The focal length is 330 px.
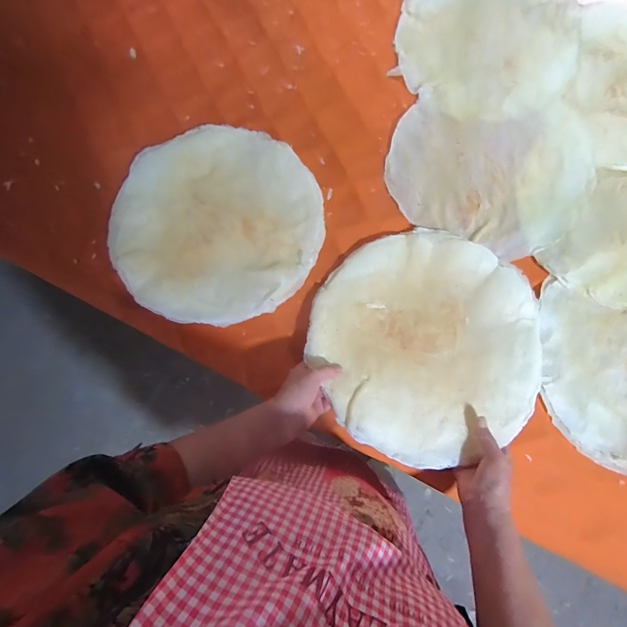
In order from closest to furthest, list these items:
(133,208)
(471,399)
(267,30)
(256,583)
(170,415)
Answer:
(256,583), (471,399), (133,208), (267,30), (170,415)

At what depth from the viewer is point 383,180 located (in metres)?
0.62

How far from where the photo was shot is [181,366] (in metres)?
1.31

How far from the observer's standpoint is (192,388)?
130.6 centimetres

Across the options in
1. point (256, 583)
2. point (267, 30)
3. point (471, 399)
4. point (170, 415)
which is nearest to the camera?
point (256, 583)

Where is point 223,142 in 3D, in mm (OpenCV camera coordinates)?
(-171, -326, 620)

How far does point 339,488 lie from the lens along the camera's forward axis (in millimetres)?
418

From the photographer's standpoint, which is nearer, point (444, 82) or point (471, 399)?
point (471, 399)

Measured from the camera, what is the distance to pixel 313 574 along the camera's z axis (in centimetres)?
23.2

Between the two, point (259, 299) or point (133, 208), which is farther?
point (133, 208)

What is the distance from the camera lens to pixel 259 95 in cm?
66.0

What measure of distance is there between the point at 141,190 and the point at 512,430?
29.42 inches

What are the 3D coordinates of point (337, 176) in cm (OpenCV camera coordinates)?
(4.6, -26.5, 63.0)

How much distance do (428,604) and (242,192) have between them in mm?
609

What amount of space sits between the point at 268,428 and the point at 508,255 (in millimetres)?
503

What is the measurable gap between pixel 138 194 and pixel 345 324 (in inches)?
17.70

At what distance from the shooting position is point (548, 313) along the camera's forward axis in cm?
55.9

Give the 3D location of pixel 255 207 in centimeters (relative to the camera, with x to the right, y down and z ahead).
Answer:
(-10.6, -19.2, 59.4)

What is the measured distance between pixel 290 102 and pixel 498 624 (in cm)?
86.0

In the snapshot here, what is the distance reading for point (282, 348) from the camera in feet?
1.86

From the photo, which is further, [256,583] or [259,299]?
[259,299]

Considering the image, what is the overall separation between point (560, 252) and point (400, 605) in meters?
0.58

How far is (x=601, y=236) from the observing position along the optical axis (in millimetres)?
564
